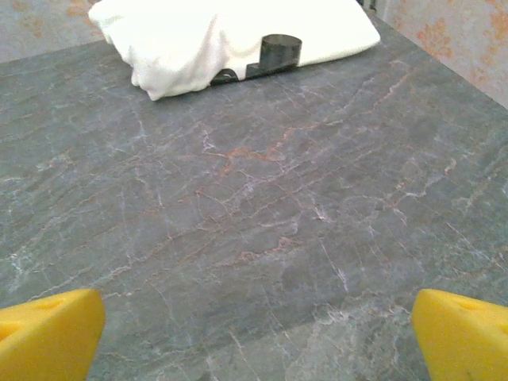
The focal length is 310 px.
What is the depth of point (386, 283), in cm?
15.8
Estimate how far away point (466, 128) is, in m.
0.223
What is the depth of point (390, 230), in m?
0.177
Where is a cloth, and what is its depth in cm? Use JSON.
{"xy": [191, 45], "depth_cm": 25.5}
